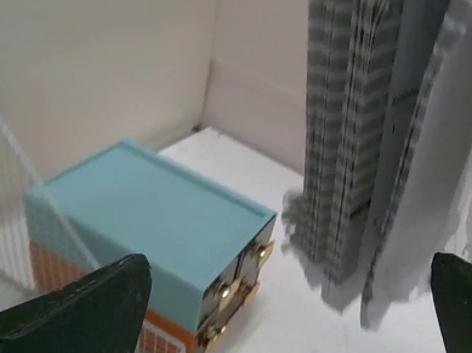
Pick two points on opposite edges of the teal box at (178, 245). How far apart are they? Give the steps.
Actual span ≈ 27.3 cm
Edges: (49, 179), (255, 284)
Apparent span = √((255 − 49)² + (284 − 179)²) = 231 px
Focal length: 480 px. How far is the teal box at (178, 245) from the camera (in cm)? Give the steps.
Depth = focal length × actual span ÷ apparent span = 480 × 27.3 ÷ 231 = 56.7 cm
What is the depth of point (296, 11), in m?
0.812
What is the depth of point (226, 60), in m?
0.923
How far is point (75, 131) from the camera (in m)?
0.714
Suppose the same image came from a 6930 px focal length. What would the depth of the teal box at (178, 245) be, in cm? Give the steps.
Depth = focal length × actual span ÷ apparent span = 6930 × 27.3 ÷ 231 = 819.0 cm
